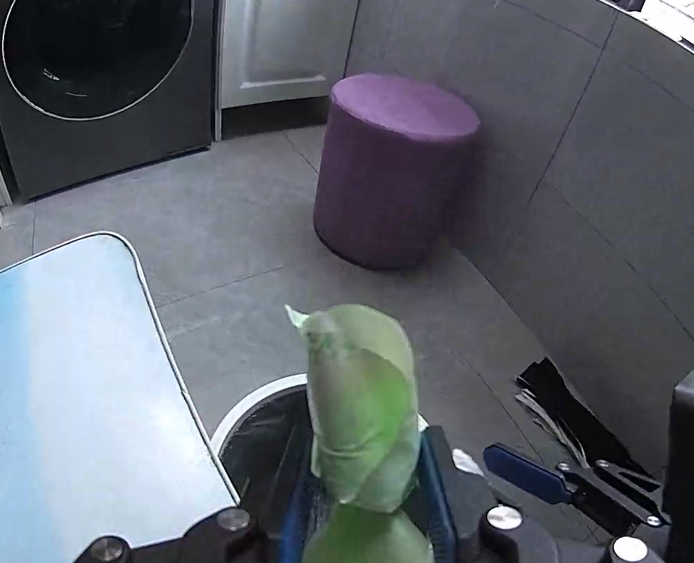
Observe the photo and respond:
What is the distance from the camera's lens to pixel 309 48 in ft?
3.725

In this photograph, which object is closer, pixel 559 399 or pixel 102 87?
pixel 559 399

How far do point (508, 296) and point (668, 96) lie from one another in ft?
1.899

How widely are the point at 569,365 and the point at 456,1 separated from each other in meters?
0.849

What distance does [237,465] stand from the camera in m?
0.426

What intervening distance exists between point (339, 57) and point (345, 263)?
715 mm

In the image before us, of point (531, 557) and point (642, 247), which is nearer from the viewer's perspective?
point (531, 557)

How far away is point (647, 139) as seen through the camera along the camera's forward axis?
0.541 metres

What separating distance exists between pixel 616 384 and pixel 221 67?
1.238 meters

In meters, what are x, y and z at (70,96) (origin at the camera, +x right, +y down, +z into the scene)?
(-0.678, -0.473, 0.817)

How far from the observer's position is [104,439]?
179mm

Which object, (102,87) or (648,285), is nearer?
(648,285)

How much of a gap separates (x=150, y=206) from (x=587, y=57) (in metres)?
1.010

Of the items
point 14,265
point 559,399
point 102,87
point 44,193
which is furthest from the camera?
point 44,193

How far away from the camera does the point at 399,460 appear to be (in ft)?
0.324

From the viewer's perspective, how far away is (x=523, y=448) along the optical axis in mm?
697

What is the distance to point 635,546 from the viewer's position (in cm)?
5.8

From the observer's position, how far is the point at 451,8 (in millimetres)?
807

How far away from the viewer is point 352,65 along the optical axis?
3.934 ft

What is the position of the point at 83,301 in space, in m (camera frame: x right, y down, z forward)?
(-0.164, 0.008, 0.230)

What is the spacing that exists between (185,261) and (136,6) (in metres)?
0.634

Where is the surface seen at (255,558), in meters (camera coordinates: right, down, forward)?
(-0.018, 0.053, 0.068)

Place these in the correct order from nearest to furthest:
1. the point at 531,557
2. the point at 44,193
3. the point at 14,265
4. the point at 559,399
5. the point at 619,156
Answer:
1. the point at 531,557
2. the point at 14,265
3. the point at 619,156
4. the point at 559,399
5. the point at 44,193
